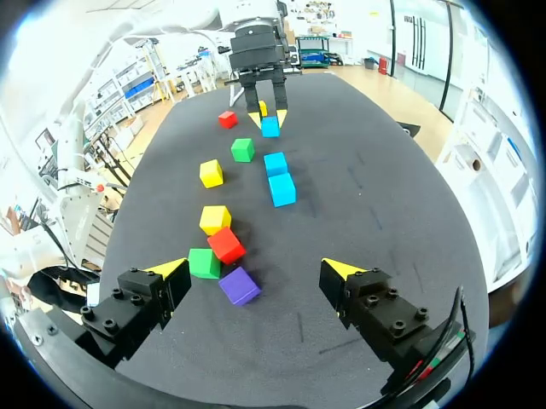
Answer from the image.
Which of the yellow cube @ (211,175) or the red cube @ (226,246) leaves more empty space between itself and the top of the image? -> the red cube
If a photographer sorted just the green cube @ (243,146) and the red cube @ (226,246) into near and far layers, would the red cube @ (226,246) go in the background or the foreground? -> the foreground
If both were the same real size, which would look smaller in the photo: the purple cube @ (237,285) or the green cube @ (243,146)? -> the green cube
